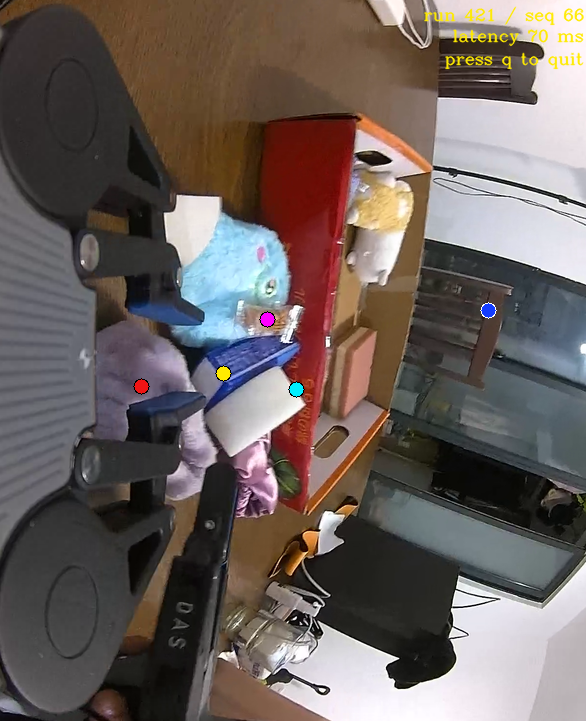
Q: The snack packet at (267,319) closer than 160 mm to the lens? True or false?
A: False
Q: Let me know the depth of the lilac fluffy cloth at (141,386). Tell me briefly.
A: 148 mm from the camera.
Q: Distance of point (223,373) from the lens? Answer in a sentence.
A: The depth is 201 mm.
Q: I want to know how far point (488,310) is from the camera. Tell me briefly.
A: Roughly 1195 mm.
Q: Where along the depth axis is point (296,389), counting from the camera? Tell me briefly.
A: Close to 268 mm.
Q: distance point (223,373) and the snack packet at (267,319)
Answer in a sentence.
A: I get 43 mm.
